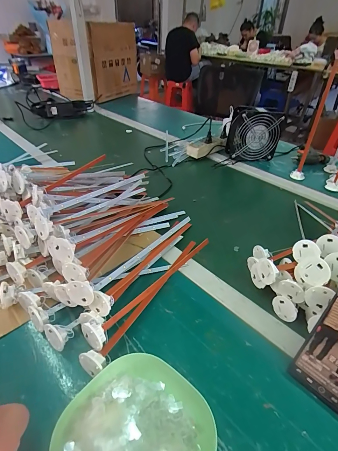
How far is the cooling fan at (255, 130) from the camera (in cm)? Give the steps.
Edge pixels: (228, 134), (281, 134)
Real size ~ 16.8 cm
Size in pixels = 281 - 228 = 53 px
Focal length ~ 270 px
Depth = focal length * real size / size in pixels = 270 * 16.8 / 53 = 85.6 cm
